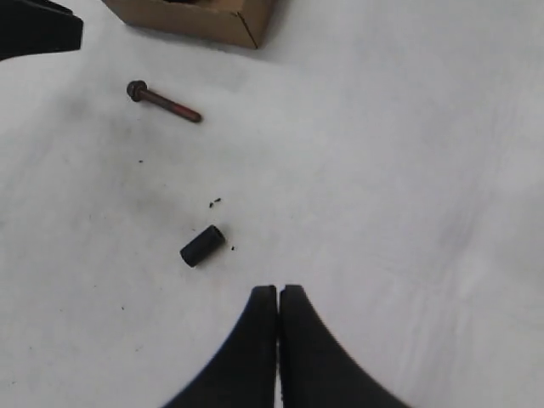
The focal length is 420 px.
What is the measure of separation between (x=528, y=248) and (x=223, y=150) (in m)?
0.24

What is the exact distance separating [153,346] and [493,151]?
0.986 ft

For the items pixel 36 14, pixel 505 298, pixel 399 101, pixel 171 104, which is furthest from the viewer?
pixel 171 104

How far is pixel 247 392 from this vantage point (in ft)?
0.22

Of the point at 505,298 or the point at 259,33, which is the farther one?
the point at 259,33

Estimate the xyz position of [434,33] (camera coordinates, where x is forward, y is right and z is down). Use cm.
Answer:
(32.1, 12.0, -11.7)

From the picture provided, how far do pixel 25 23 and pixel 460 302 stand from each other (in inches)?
12.67

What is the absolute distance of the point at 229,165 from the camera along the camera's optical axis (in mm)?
347

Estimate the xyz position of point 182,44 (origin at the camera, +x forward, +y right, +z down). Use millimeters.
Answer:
(373, -85, -127)

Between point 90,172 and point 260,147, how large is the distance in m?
0.16

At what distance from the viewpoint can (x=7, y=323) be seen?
0.38 meters

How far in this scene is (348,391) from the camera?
69 millimetres

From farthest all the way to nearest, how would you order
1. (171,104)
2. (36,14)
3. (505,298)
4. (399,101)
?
(171,104)
(399,101)
(505,298)
(36,14)

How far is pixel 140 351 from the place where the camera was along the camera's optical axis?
13.46 inches

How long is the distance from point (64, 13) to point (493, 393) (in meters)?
0.36

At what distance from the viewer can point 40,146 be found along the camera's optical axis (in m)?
0.40

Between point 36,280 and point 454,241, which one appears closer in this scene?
point 454,241

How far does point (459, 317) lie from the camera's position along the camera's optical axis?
0.29 meters

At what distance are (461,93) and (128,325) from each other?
12.62 inches

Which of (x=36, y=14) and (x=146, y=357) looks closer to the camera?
(x=36, y=14)

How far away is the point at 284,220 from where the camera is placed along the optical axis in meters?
0.33

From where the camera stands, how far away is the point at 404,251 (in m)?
0.30

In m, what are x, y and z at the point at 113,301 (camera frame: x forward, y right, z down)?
(0.356, -0.140, 0.097)
